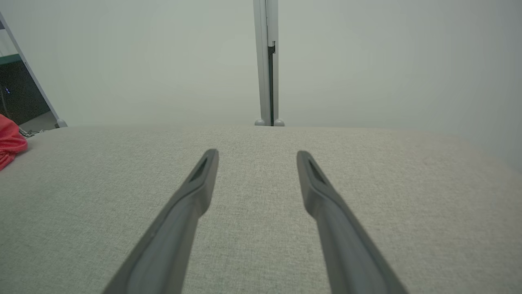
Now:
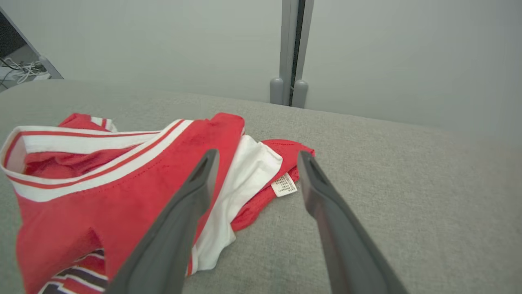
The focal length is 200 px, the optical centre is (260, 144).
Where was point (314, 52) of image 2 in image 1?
[284, 96]
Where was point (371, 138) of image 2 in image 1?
[323, 130]
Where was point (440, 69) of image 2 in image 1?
[375, 97]
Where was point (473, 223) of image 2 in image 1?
[391, 159]
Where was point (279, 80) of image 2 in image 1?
[261, 121]
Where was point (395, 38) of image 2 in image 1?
[337, 80]
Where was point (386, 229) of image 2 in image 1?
[332, 165]
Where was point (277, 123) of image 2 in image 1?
[259, 128]
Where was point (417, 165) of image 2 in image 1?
[353, 138]
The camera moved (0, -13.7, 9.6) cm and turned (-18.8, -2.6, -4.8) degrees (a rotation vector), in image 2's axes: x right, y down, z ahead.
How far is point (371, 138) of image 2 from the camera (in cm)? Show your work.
Same point in image 1: (323, 130)
Lens distortion: small
With the camera's turn undone = (323, 130) rotated by (18.8, 2.6, 4.8) degrees = (343, 66)
Disparity in y = 66 - 138 = -72 px
Pixels from centre = 66 - 144 = -78 px
Depth = (focal length × move down - pixels from centre × move ahead) / disparity = (200 × (-13.7) - (-78) × 9.6) / (-72) = (-2740 - (-748.8)) / (-72) = -1991.2 / (-72) = 27.7 cm
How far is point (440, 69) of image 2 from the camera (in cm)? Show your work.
Same point in image 1: (375, 97)
Lens distortion: too large to triangulate
Depth ≈ 43.7 cm
